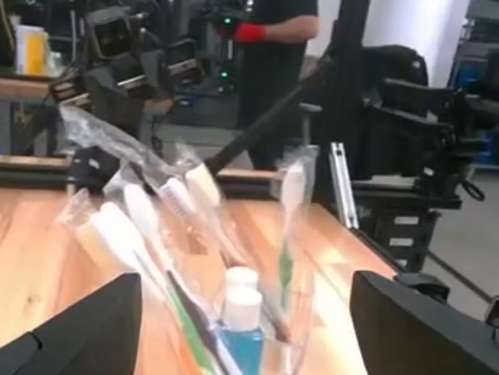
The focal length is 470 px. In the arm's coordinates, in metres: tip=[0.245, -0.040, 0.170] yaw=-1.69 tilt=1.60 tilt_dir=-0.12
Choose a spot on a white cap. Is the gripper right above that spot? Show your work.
White cap: pixel (243, 298)
Going straight down, the gripper lands: below the picture
Error right in the picture ≈ 0.022 m
Error up in the picture ≈ 0.175 m
Picture right, in the arm's axes = (cos(yaw), sin(yaw)) = (cos(-1.69), sin(-1.69)) = (-0.119, -0.993)
Picture up, in the arm's axes = (-sin(yaw), cos(yaw)) = (0.993, -0.119)
Move = error right × picture right + error up × picture up = 0.022 × (-0.119, -0.993) + 0.175 × (0.993, -0.119) = (0.171, -0.043) m
Goal = tip + move = (0.245, -0.040) + (0.171, -0.043) = (0.416, -0.083) m
Distance to move = √(0.171² + (-0.043)²) = 0.176 m
Lined up (within 0.02 m)? 0.176 ≥ 0.02, so no
